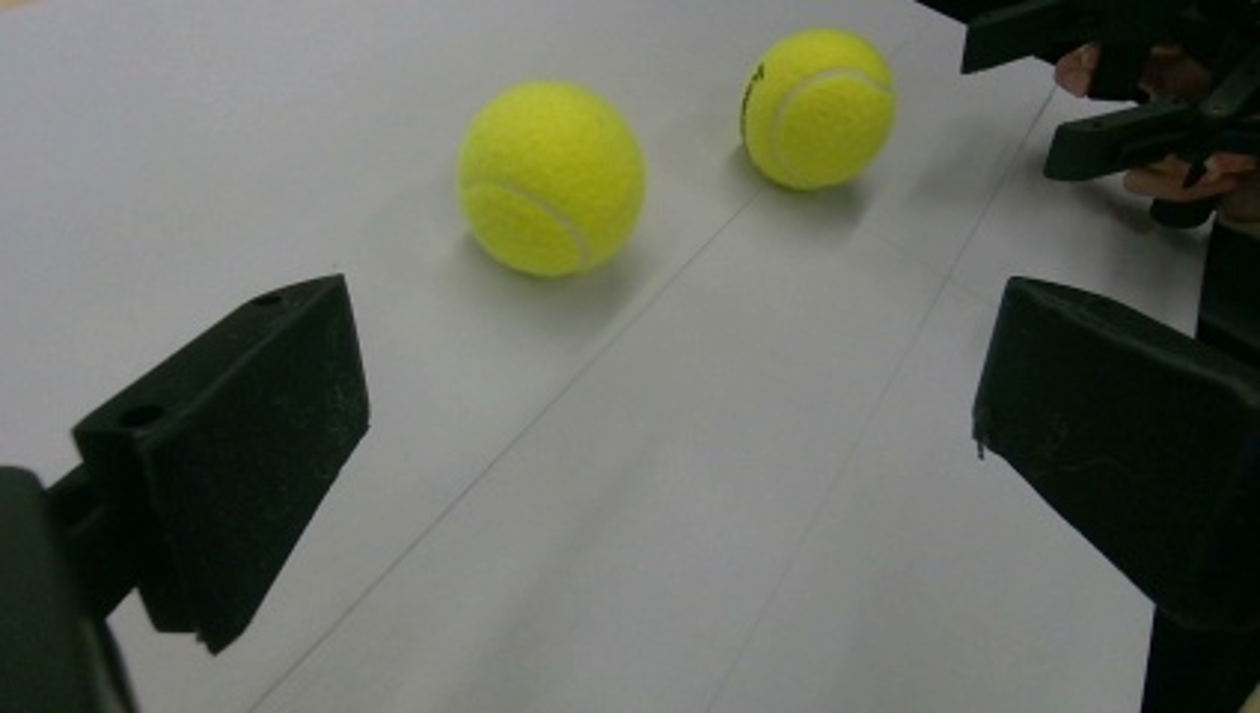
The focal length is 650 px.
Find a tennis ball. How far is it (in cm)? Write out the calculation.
Location: (548, 155)
Opposite edges: (551, 81), (551, 274)
Span in the image = 274 - 81 = 193 px
Real span ~ 6.3 cm
Depth = focal length * real span / span in the image = 650 * 6.3 / 193 = 21.2 cm
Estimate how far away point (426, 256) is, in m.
0.24
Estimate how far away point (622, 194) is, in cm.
21.4
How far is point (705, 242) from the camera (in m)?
0.28
